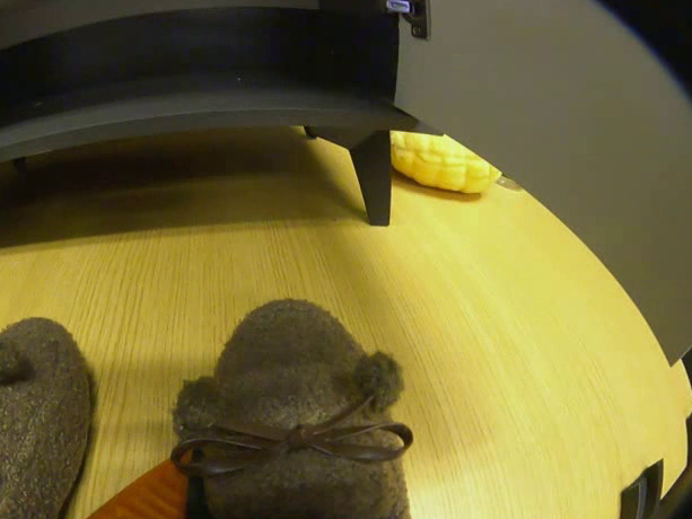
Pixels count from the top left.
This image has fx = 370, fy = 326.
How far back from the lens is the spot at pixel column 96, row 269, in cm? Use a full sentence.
The spot at pixel column 96, row 269 has a depth from the camera of 23.0 centimetres.
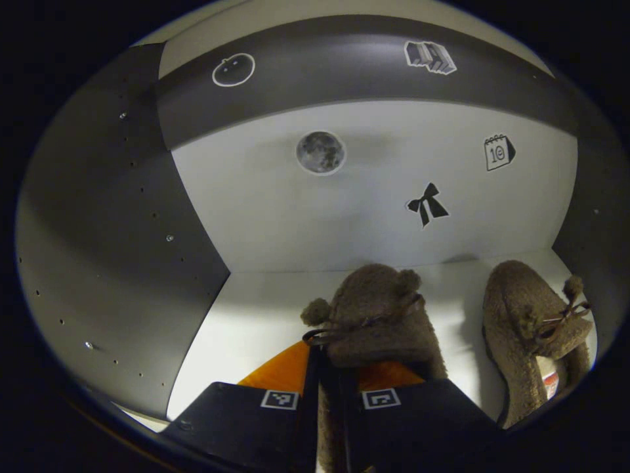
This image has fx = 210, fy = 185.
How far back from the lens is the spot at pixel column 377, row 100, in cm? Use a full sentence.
The spot at pixel column 377, row 100 has a depth from the camera of 12.8 centimetres.
